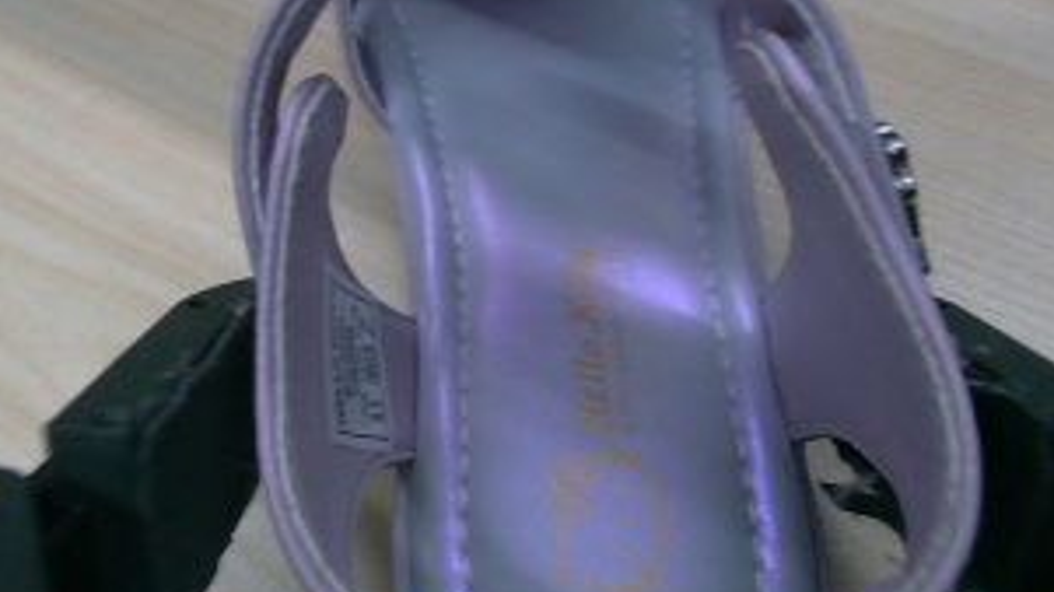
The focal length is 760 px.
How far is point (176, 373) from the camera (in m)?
0.069
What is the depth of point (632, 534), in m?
0.096
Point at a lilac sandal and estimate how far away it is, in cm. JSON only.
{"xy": [597, 394], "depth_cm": 10.3}
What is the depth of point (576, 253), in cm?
11.2
